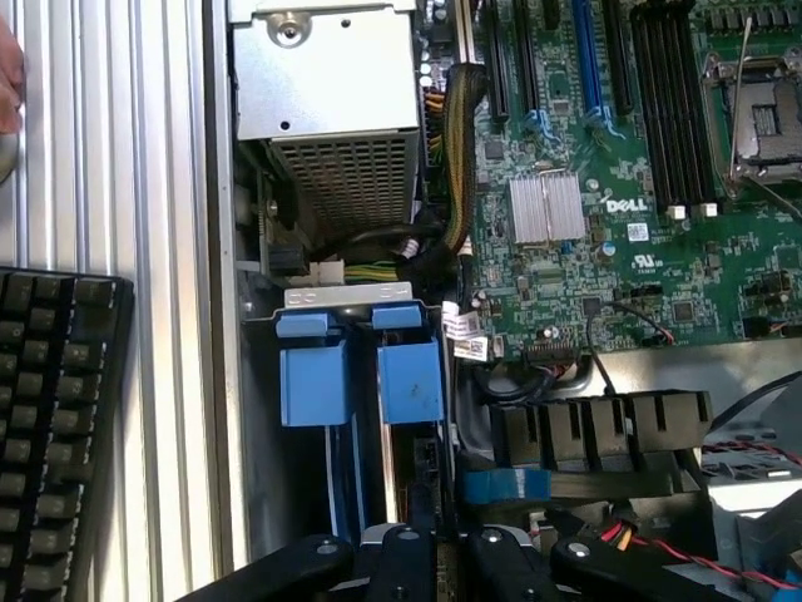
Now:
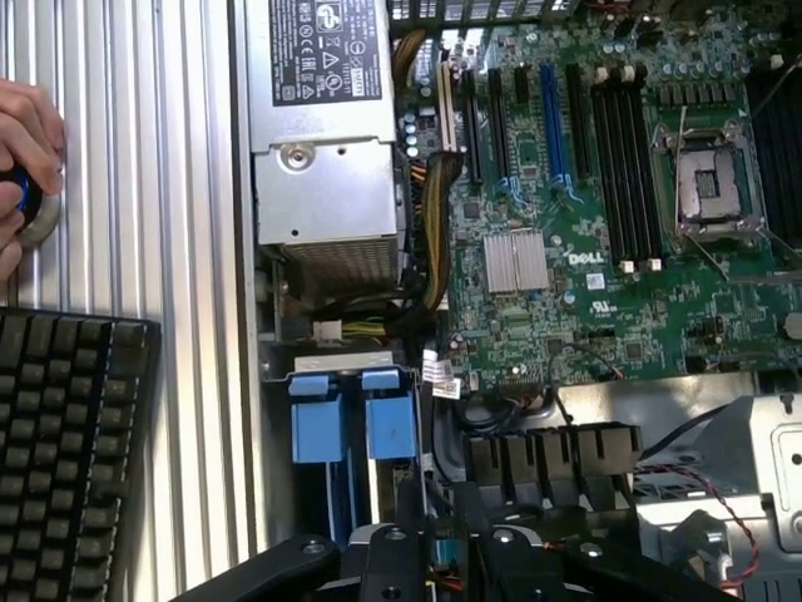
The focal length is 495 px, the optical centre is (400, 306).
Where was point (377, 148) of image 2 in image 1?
[392, 19]
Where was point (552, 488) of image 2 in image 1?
[602, 466]
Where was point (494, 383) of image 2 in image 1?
[522, 348]
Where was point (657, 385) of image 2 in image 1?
[708, 353]
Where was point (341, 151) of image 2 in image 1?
[345, 23]
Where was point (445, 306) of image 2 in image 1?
[468, 251]
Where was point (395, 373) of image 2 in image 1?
[415, 308]
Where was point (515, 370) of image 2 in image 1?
[547, 333]
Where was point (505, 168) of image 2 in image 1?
[533, 101]
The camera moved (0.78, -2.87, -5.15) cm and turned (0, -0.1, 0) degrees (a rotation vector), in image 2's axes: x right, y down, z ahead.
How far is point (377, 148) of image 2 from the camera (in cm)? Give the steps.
In image 1: (392, 19)
Lens distortion: small
With the camera's turn undone = (392, 19) rotated by (0, 0.1, 0) degrees = (393, 19)
Parallax in y = 19 - 148 = -129 px
Pixels from centre = 19 - 306 = -287 px
Depth = (focal length * move down - pixels from centre * move ahead) / parallax = (495 * (-2.87) - (-287) * (-5.15)) / (-129) = (-1420.65 - 1478.05) / (-129) = -2898.7 / (-129) = 22.5 cm
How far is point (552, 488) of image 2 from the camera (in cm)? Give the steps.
In image 1: (602, 466)
Lens distortion: small
With the camera's turn undone = (602, 466) rotated by (0, 0.1, 0) degrees = (603, 466)
Parallax in x = 603 - 552 = 51 px
Pixels from centre = 603 - 400 = 203 px
Depth = (focal length * move right - pixels from centre * move ahead) / parallax = (495 * 0.78 - 203 * (-5.15)) / 51 = (386.1 - (-1045.45)) / 51 = 1431.55 / 51 = 28.1 cm
